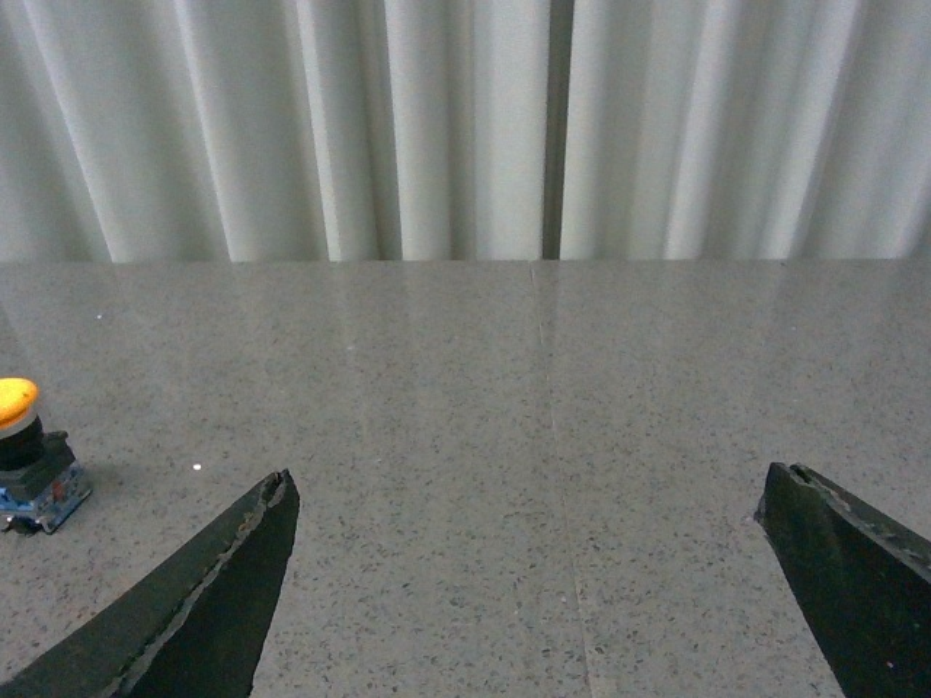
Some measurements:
Estimate how far the yellow button sits to the left or right of the gripper tips. Report lengths in centimetres. Digits only. Use signs: + is right. -> -23
What's the distance from my viewpoint to the yellow button, in centimetres? Digits only. -> 29
